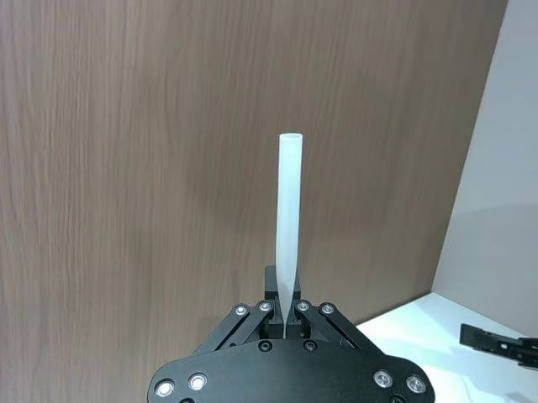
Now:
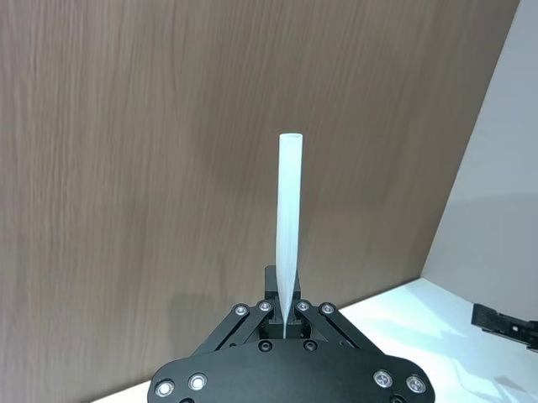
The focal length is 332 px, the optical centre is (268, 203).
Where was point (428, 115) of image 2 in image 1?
[420, 136]
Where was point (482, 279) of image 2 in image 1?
[492, 291]
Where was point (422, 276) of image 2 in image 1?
[432, 291]
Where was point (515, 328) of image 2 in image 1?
[504, 346]
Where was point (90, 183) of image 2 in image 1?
[100, 233]
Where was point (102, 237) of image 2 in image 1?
[112, 279]
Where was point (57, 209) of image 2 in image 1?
[72, 259]
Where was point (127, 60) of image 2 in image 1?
[127, 125]
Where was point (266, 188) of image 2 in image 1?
[263, 221]
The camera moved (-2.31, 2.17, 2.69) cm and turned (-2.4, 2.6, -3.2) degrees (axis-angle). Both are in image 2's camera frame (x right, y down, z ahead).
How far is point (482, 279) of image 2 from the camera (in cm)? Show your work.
Same point in image 1: (492, 291)
Lens distortion: small
With the camera's turn undone = (492, 291) rotated by (2.4, -2.6, 3.2) degrees = (464, 285)
Disparity in x = 464 - 482 = -18 px
Pixels from centre = 464 - 268 = 196 px
Depth = (focal length × move right - pixels from centre × move ahead) / disparity = (332 × (-2.31) - 196 × 2.69) / (-18) = (-766.92 - 527.24) / (-18) = -1294.16 / (-18) = 71.9 cm
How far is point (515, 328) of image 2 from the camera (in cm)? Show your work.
Same point in image 1: (504, 346)
Lens distortion: small
With the camera's turn undone = (504, 346) rotated by (2.4, -2.6, 3.2) degrees = (471, 338)
Disparity in x = 471 - 515 = -44 px
Pixels from centre = 471 - 268 = 203 px
Depth = (focal length × move right - pixels from centre × move ahead) / disparity = (332 × (-2.31) - 203 × 2.69) / (-44) = (-766.92 - 546.07) / (-44) = -1312.99 / (-44) = 29.8 cm
